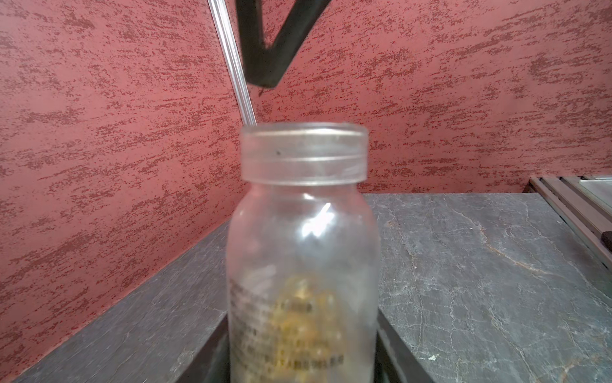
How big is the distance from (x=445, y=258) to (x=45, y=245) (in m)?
0.641

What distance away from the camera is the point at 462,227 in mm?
401

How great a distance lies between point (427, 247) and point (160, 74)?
657 millimetres

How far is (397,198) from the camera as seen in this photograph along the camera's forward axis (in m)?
0.546

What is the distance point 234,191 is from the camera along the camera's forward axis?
0.710 meters

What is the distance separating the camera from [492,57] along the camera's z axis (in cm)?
45.0

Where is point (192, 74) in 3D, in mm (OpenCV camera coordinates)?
(-303, -289, 581)

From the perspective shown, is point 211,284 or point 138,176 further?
point 138,176

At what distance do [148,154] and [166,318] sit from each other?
327 millimetres

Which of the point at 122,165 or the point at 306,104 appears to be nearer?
the point at 122,165

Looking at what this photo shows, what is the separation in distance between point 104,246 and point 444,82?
30.51 inches

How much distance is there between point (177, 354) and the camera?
29.3 cm

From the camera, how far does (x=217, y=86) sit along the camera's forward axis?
65.5 centimetres

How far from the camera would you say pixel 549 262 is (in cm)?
30.1

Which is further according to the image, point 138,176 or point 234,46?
point 234,46

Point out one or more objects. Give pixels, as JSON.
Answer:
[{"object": "clear bottle", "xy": [304, 241]}]

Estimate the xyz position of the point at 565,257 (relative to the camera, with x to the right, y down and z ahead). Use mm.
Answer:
(348, 82, 303)

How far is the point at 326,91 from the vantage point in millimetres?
621
